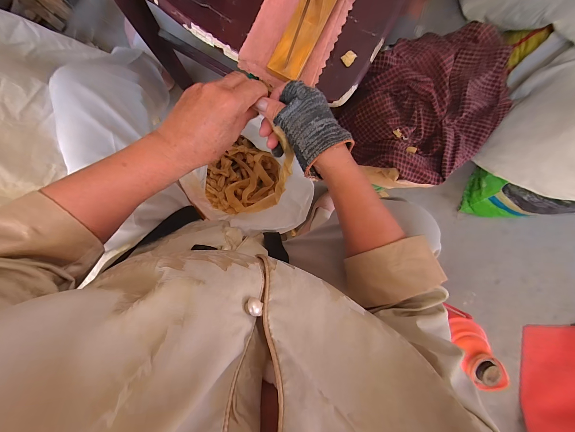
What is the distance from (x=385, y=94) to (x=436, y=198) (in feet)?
1.599

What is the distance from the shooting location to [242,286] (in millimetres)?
162

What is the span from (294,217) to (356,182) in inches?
11.21

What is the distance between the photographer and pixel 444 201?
86.9 cm

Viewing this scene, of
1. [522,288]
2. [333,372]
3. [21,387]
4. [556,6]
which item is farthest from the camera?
[522,288]

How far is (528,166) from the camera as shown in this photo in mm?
651

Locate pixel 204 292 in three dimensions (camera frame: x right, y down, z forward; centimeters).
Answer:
(-4.8, 4.4, 14.1)

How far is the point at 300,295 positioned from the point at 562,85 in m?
0.837

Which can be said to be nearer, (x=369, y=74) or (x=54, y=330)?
(x=54, y=330)

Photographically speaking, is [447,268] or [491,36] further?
[447,268]

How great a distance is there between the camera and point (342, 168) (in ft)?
0.901

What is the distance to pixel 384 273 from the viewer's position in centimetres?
28.1

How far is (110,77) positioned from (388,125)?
54.0 centimetres

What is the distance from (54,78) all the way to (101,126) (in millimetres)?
89

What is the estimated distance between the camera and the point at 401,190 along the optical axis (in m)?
0.839

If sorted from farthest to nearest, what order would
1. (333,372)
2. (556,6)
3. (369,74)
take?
(556,6) > (369,74) > (333,372)

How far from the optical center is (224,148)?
0.887ft

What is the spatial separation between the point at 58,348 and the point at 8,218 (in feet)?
0.554

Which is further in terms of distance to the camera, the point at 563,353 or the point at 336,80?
the point at 563,353

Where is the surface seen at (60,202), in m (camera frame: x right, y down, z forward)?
(-0.204, -0.012, 0.220)

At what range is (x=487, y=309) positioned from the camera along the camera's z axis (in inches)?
35.52

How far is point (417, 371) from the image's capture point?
17.8 centimetres

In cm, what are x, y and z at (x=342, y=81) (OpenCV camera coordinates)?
(8.5, -20.8, 37.9)
